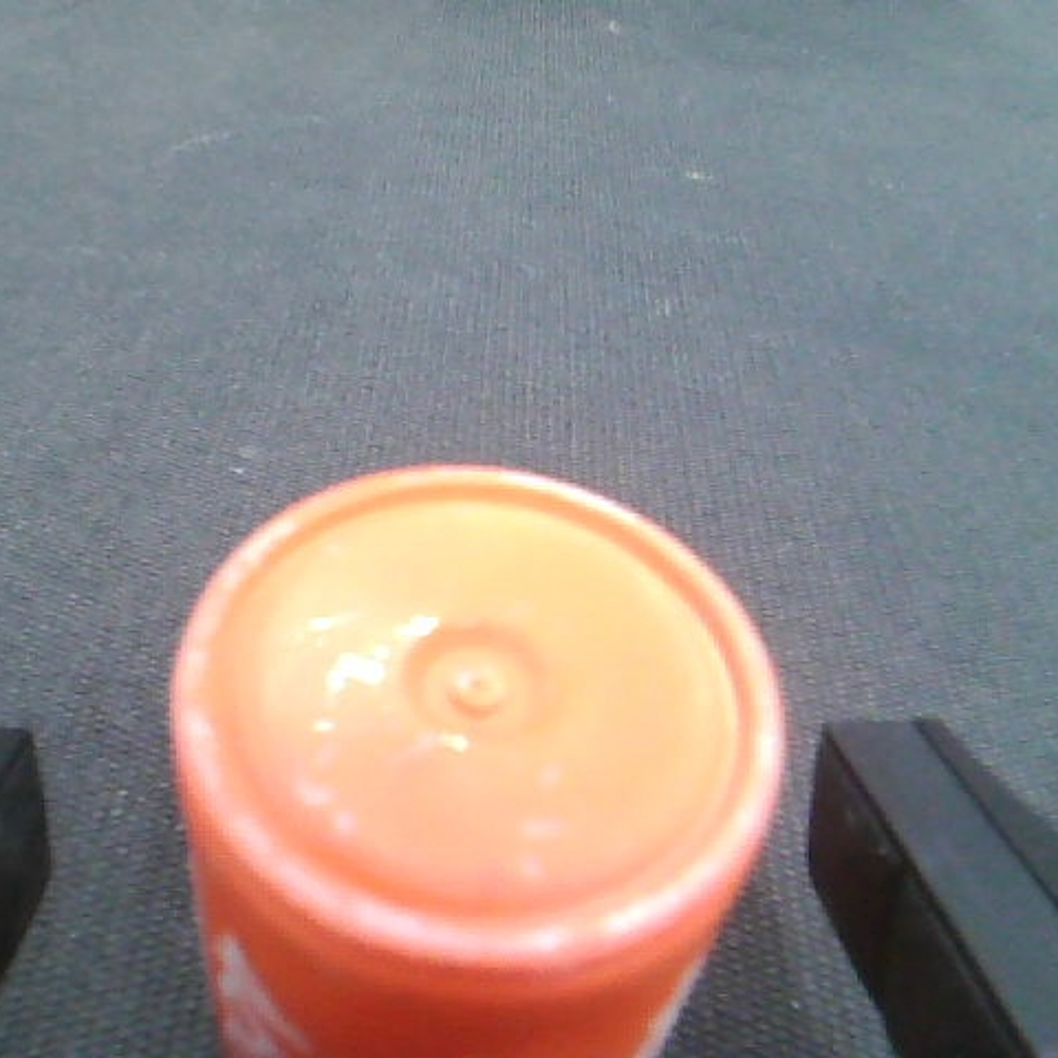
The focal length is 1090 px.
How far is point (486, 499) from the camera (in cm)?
10.4
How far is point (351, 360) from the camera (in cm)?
23.3
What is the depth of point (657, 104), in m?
0.34
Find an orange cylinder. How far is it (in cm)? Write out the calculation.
Location: (477, 717)
Edge pixels: (177, 762), (781, 762)
Size in pixels = 781 - 177 = 604 px
Real size ≈ 4.5 cm
Distance = focal length · real size / size in pixels = 1090 · 4.5 / 604 = 8.1 cm
